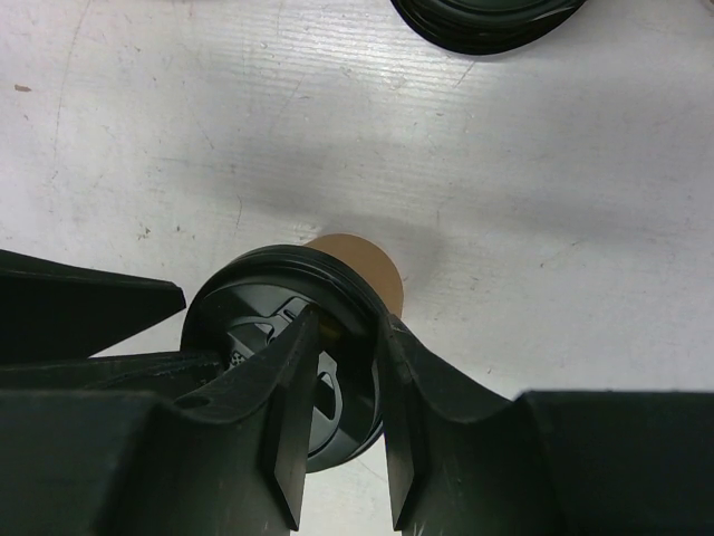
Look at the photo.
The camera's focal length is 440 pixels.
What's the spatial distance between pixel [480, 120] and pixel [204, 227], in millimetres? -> They're about 169 millimetres apart.
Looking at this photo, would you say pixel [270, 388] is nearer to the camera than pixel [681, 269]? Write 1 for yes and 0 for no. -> 1
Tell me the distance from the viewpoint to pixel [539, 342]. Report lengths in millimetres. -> Around 237 millimetres.
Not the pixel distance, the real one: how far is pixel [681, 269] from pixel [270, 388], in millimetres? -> Estimated: 213 millimetres.
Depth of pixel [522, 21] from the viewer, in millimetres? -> 140 millimetres.
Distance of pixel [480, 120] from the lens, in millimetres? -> About 207 millimetres from the camera.
